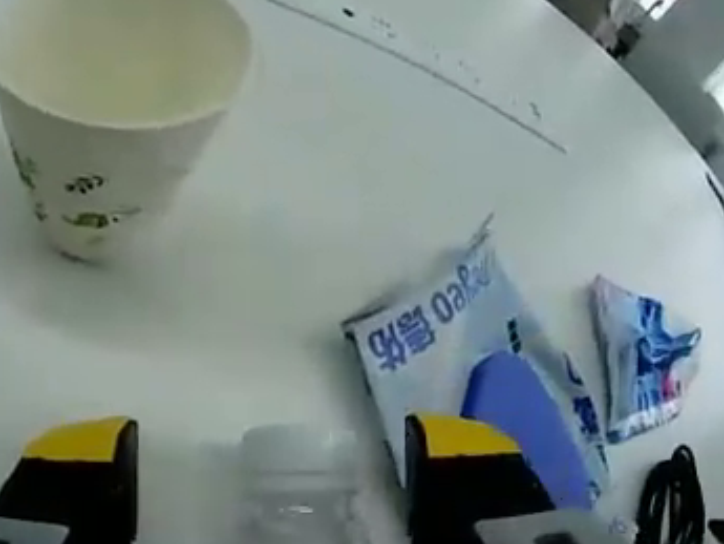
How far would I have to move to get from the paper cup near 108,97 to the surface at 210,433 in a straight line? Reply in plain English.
Looks like 11.8 cm.

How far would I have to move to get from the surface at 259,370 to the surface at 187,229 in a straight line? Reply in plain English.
Looks like 6.0 cm.

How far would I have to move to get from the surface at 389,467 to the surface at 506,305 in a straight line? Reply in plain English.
Looks like 9.6 cm.

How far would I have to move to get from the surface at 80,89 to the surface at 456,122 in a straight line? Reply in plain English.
Looks like 24.1 cm.

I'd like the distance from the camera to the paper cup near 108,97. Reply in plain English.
Its depth is about 12.1 cm.

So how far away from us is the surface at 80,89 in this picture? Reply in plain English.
Close to 11.3 cm.

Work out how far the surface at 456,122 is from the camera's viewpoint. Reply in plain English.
Close to 29.1 cm.

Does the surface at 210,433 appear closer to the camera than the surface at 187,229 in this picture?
yes

